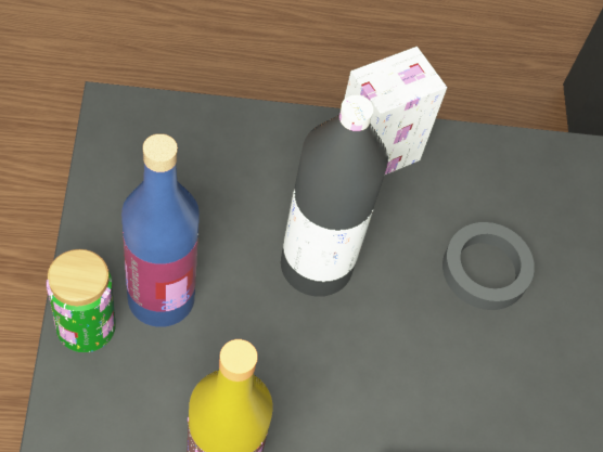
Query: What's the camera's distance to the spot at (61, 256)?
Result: 108.3 centimetres.
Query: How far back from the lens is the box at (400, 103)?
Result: 120.2 centimetres.
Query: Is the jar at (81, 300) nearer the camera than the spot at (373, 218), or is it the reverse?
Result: The jar at (81, 300).
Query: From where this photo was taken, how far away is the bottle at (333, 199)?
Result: 105.5 centimetres.
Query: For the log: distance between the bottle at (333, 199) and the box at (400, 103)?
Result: 20.4 centimetres.
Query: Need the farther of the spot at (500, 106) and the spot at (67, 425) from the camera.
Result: The spot at (500, 106).
